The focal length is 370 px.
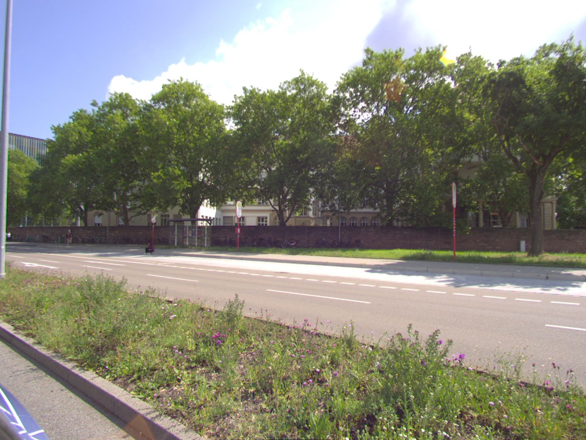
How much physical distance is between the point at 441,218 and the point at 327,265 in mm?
21867

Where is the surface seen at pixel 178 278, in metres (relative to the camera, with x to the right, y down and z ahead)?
(-3.91, 1.94, 12.57)

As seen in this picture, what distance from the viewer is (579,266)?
13.7m

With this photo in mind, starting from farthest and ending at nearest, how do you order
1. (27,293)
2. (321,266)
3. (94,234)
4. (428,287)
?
(94,234)
(321,266)
(428,287)
(27,293)

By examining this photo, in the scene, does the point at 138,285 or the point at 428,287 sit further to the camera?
the point at 428,287

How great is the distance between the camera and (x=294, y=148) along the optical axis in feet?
109

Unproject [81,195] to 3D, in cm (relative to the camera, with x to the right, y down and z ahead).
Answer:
(-2609, -285, 4529)

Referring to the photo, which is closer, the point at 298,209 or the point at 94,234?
the point at 298,209

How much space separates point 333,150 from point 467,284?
28.1m

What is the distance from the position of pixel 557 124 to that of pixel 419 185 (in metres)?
16.9

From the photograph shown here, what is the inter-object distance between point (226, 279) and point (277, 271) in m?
4.08

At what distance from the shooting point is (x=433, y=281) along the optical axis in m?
12.3

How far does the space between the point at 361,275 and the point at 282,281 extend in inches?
140

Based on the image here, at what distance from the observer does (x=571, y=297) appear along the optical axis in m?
8.91

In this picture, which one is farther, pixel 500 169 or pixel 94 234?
pixel 94 234

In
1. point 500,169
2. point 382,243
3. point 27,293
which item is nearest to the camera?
point 27,293

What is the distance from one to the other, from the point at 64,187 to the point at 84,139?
5.75m

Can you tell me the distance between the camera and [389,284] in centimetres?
1148

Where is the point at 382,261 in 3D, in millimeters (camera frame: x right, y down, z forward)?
(4504, 2010, 18272)

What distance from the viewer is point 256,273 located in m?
15.2

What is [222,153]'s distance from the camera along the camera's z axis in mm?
32615

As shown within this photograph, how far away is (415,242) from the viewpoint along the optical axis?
117 feet

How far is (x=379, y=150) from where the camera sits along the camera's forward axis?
94.9 feet
